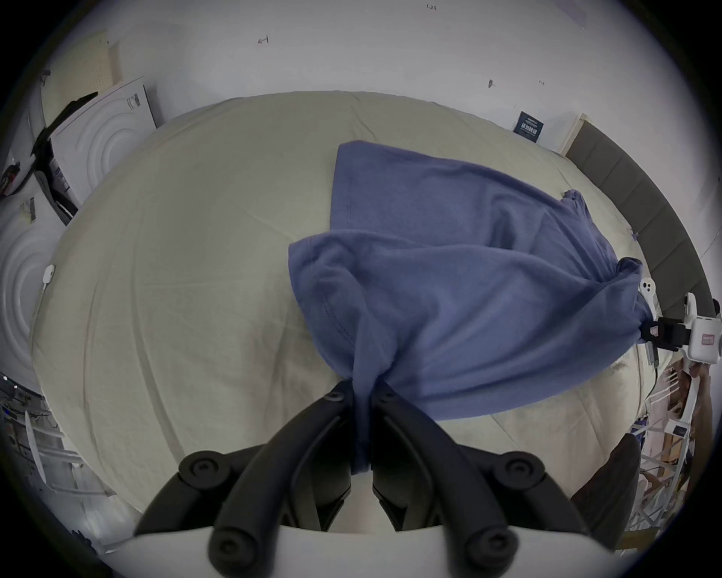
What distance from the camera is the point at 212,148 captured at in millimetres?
279

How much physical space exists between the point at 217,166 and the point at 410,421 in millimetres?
382

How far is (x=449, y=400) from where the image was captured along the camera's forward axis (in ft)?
0.459

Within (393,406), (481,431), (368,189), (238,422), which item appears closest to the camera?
(393,406)

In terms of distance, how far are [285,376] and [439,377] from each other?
11.0 cm

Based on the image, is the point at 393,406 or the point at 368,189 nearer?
the point at 393,406

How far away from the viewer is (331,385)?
5.21 inches

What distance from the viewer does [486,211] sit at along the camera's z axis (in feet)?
0.753

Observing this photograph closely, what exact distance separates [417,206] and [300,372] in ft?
0.653

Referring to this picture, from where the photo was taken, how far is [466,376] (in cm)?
14.6

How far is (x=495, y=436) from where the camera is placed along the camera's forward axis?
13.5 centimetres

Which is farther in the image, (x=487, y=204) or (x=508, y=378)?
(x=487, y=204)

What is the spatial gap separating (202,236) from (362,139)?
28.5 cm

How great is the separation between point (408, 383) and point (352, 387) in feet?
0.185

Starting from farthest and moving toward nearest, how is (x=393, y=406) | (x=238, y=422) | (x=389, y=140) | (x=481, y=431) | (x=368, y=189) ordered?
(x=389, y=140) → (x=368, y=189) → (x=481, y=431) → (x=238, y=422) → (x=393, y=406)

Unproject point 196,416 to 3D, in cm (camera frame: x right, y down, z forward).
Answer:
(-12.1, 9.2, 10.8)

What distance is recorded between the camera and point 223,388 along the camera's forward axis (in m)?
0.121

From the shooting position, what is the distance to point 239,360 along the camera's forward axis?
13.2cm

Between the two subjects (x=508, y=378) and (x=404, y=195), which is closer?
(x=508, y=378)

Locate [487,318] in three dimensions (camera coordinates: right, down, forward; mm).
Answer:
(109, 25, 164)

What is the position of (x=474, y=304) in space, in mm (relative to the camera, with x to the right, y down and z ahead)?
(96, 13, 166)

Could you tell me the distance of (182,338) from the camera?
0.132 m

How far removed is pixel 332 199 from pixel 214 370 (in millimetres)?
194
